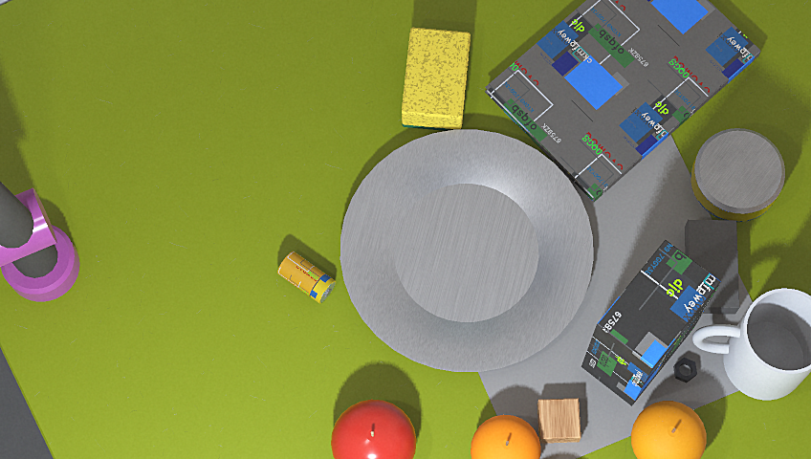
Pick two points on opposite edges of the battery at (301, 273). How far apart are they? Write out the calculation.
Real size ≈ 5.4 cm
Endpoints: (283, 260), (329, 293)
Size in the image = √((329 - 283)² + (293 - 260)²) = 57 px
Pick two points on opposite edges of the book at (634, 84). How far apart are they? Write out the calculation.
Real size ≈ 15.3 cm
Endpoints: (571, 14), (674, 129)
Size in the image = √((674 - 571)² + (129 - 14)²) = 154 px
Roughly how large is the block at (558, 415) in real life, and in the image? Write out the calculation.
Real size ≈ 3.9 cm
Endpoints: (558, 399), (560, 442)
Size in the image = √((560 - 558)² + (442 - 399)²) = 43 px
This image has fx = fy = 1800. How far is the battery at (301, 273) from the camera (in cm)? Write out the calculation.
Depth = focal length × real size / size in the image = 1800 × 5.4 / 57 = 170.5 cm
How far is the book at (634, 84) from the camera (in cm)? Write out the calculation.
Depth = focal length × real size / size in the image = 1800 × 15.3 / 154 = 178.8 cm
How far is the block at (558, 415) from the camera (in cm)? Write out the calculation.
Depth = focal length × real size / size in the image = 1800 × 3.9 / 43 = 163.3 cm
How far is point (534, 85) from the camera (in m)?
1.743
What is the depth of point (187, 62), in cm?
177.0
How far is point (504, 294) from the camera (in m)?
1.691
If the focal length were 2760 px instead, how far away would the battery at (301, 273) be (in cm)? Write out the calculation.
Depth = focal length × real size / size in the image = 2760 × 5.4 / 57 = 261.5 cm
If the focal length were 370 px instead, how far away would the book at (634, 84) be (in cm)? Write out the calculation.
Depth = focal length × real size / size in the image = 370 × 15.3 / 154 = 36.8 cm
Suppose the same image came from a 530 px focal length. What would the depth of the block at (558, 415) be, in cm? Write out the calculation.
Depth = focal length × real size / size in the image = 530 × 3.9 / 43 = 48.1 cm
